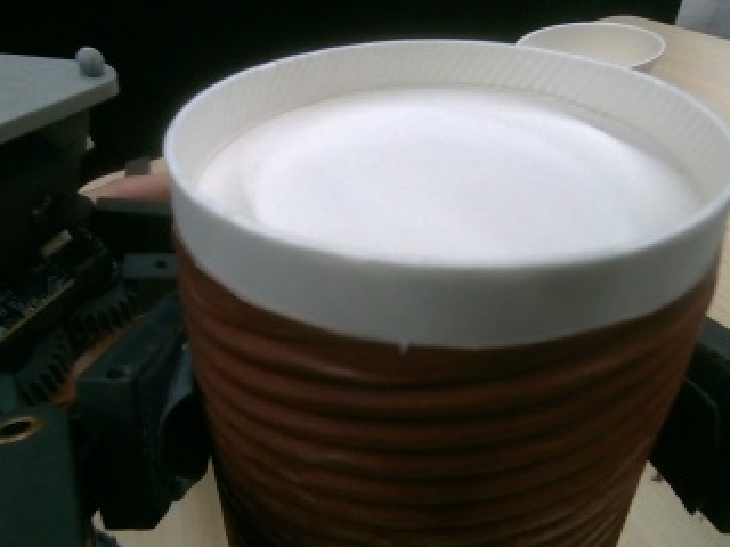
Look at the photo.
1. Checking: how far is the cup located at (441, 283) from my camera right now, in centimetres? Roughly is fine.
4 cm from the camera.
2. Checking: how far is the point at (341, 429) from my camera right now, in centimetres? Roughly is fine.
5 cm from the camera.
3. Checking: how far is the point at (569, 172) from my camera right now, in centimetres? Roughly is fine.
7 cm from the camera.
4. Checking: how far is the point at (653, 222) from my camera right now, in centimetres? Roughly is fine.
6 cm from the camera.
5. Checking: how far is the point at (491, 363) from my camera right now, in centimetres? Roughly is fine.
5 cm from the camera.
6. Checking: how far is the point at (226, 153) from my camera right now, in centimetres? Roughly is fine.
8 cm from the camera.
